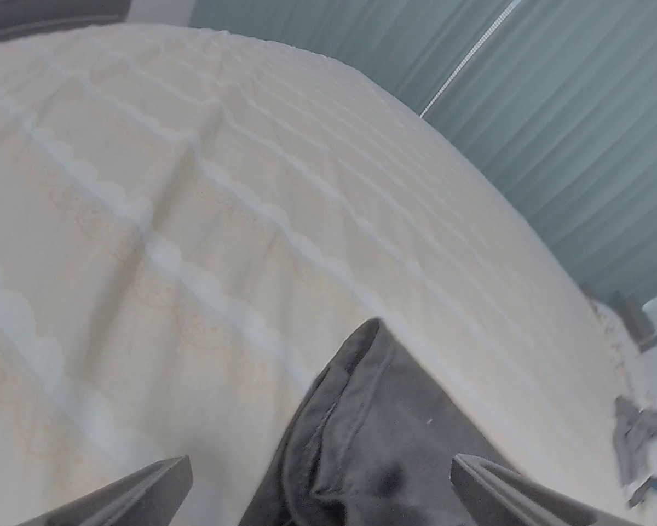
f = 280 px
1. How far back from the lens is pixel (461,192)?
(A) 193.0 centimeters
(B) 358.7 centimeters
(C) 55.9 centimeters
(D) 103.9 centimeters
(C) 55.9 centimeters
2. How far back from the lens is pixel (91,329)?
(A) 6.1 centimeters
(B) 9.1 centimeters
(B) 9.1 centimeters
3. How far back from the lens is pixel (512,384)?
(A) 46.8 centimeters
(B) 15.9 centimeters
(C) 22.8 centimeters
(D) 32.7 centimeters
(C) 22.8 centimeters
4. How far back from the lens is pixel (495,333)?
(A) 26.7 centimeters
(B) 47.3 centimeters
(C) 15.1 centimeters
(A) 26.7 centimeters
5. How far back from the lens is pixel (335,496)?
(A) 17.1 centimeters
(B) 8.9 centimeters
(B) 8.9 centimeters
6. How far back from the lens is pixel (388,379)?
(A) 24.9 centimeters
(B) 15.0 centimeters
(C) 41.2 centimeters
(B) 15.0 centimeters
